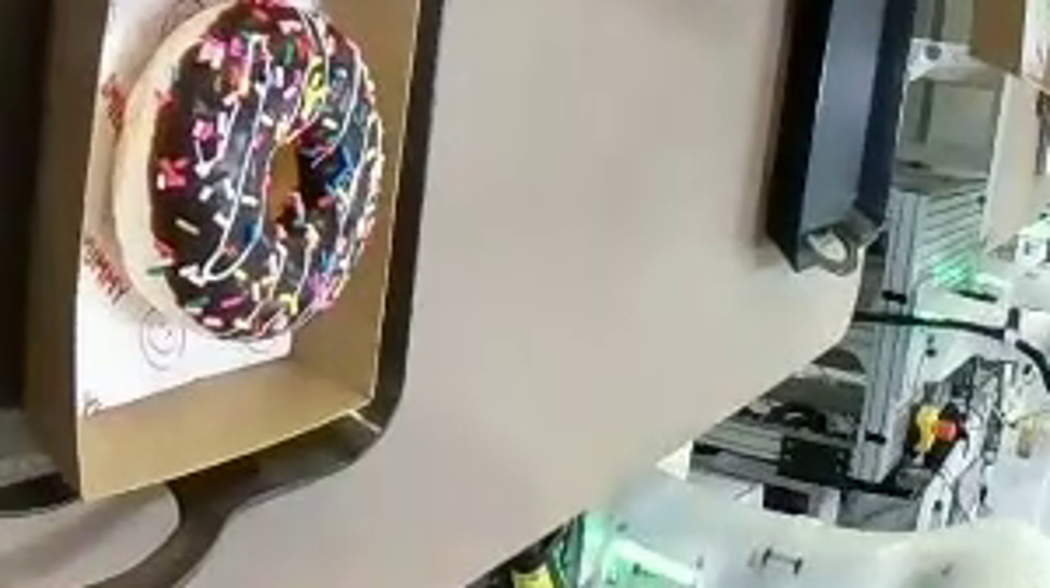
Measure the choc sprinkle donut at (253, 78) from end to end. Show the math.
Real size ≈ 8.8 cm
Endpoints: (209, 331), (290, 8)
Size in the image = √((290 − 209)² + (331 − 8)²) = 333 px
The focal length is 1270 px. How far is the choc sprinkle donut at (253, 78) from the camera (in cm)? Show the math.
Depth = focal length × real size / size in the image = 1270 × 8.8 / 333 = 33.6 cm
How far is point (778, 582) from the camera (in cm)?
106.8
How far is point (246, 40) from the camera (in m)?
0.309
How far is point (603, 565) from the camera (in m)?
1.074
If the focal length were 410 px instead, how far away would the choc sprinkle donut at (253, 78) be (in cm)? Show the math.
Depth = focal length × real size / size in the image = 410 × 8.8 / 333 = 10.8 cm
